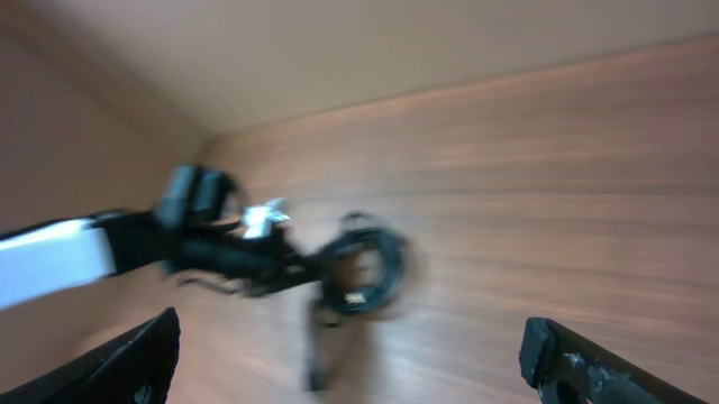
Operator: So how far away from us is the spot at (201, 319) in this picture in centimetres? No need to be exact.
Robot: 64 cm
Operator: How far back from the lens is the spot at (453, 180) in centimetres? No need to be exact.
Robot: 53 cm
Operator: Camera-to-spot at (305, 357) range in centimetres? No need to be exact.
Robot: 49 cm
